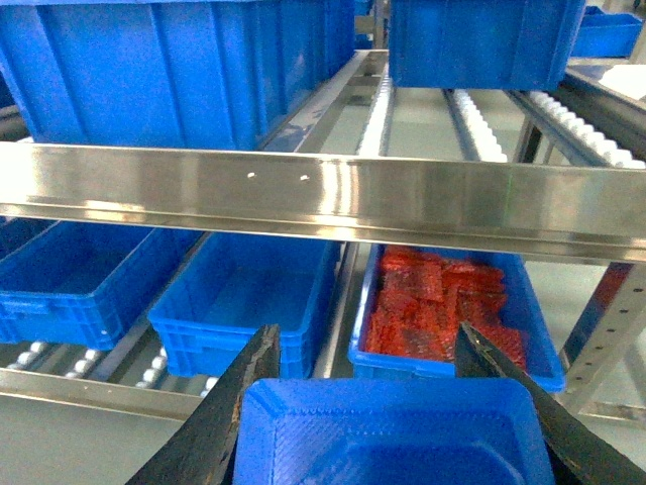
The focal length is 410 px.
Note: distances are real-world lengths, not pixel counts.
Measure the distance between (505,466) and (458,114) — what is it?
2.376 ft

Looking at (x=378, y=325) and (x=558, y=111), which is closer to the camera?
(x=558, y=111)

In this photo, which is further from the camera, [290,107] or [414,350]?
[414,350]

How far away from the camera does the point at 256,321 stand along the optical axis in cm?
102.1

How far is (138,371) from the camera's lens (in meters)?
0.92

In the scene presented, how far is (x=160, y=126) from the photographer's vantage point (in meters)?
0.49

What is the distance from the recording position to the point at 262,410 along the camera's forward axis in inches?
2.94

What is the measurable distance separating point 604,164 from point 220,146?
0.47 meters

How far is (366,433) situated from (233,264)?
3.839 feet

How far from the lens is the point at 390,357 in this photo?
699 mm

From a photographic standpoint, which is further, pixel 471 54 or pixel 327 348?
pixel 327 348

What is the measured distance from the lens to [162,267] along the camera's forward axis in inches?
44.94

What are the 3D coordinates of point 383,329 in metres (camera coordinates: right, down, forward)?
(0.105, 0.163, 0.845)

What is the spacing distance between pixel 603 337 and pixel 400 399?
811 mm

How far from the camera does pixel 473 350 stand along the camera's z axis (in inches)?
3.03

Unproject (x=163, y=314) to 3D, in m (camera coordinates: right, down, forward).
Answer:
(-0.347, 0.131, 0.834)

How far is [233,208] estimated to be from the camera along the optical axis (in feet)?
1.48

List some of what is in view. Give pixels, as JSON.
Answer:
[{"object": "blue bin", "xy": [247, 304]}]
